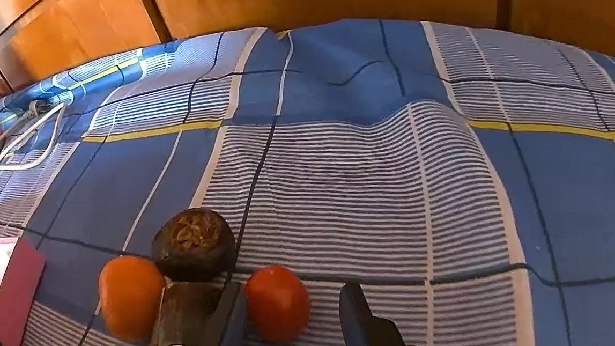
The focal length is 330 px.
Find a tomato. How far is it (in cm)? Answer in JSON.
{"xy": [276, 296], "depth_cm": 11.8}
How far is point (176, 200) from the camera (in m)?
0.198
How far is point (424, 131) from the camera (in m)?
0.169
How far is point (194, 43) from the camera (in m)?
0.316
